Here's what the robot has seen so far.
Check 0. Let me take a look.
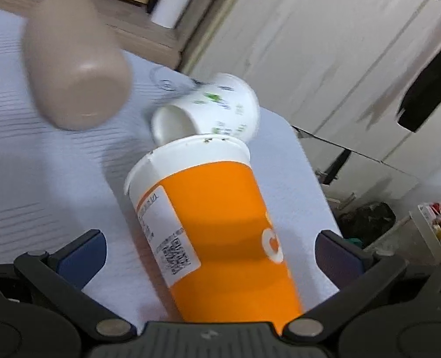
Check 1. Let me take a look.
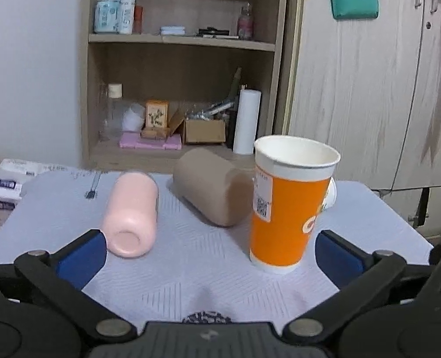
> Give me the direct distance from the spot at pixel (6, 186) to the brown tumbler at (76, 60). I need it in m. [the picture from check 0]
0.094 m
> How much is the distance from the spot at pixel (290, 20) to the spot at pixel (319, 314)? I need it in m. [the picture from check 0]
0.618 m
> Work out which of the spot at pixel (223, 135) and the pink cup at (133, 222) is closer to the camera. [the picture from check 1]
The pink cup at (133, 222)
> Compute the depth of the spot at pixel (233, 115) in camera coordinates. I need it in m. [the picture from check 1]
0.935 m
